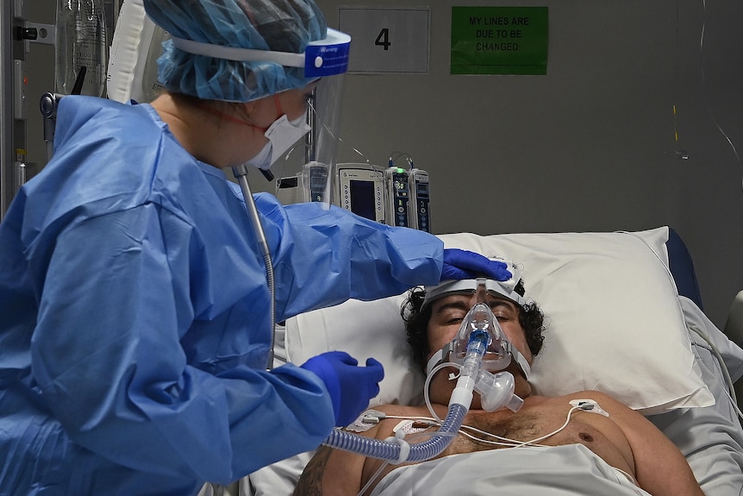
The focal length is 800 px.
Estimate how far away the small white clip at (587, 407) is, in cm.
190.2
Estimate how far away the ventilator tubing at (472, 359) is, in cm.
148.7
